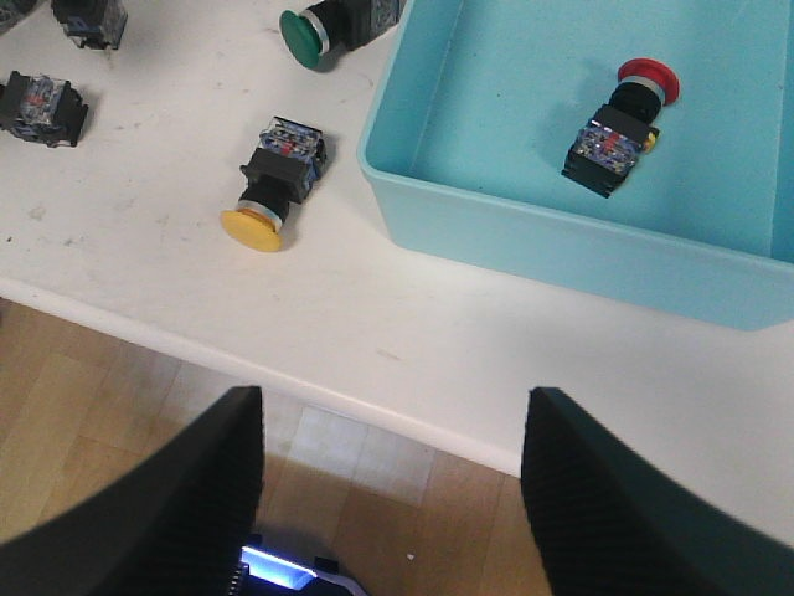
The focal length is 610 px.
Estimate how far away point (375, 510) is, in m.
1.05
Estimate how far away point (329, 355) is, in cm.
35.5
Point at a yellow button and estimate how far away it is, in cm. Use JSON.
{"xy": [246, 226], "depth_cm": 35.0}
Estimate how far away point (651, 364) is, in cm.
34.6
